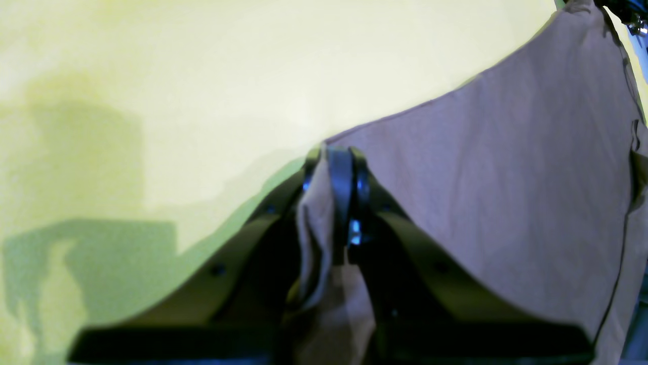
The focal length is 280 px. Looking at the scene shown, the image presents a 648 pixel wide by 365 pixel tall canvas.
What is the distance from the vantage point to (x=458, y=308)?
5.5 cm

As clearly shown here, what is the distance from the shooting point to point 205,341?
40 millimetres

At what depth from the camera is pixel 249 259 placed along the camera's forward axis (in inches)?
2.76

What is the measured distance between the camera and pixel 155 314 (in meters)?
0.053

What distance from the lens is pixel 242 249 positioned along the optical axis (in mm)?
73

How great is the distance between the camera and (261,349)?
1.56 inches

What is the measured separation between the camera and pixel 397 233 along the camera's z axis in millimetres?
78

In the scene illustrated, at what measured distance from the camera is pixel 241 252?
7.2 cm
